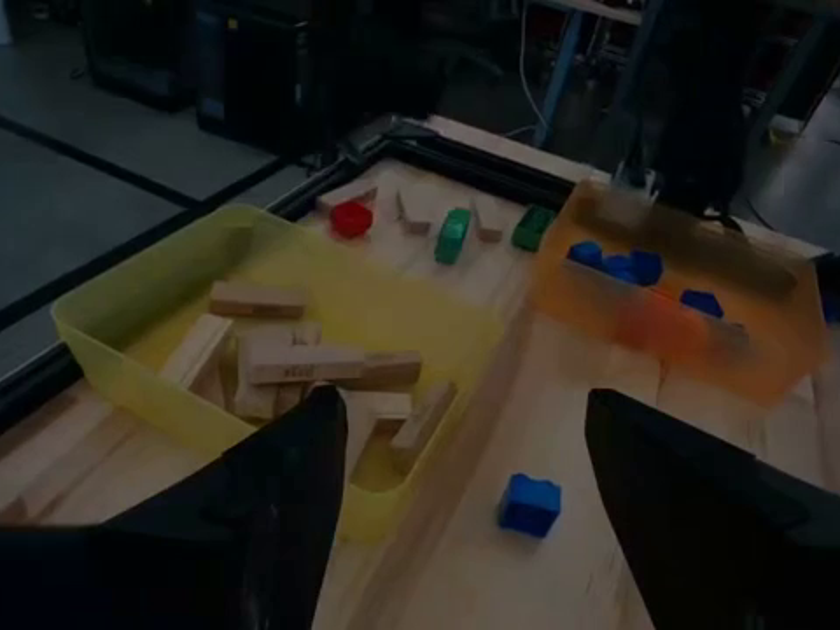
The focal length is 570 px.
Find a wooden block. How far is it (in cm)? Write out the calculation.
Location: (238, 298)
Edges: (210, 298), (305, 301)
Apparent size = √((305 − 210)² + (301 − 298)²) = 95 px
Real size ≈ 7.5 cm
Depth = focal length × real size / apparent size = 570 × 7.5 / 95 = 45.0 cm
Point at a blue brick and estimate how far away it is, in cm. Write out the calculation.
Location: (531, 499)
Edges: (503, 498), (559, 513)
Apparent size = √((559 − 503)² + (513 − 498)²) = 58 px
Real size ≈ 3.5 cm
Depth = focal length × real size / apparent size = 570 × 3.5 / 58 = 34.4 cm
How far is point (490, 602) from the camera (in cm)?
32.7
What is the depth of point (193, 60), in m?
2.49
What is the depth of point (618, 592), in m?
0.34
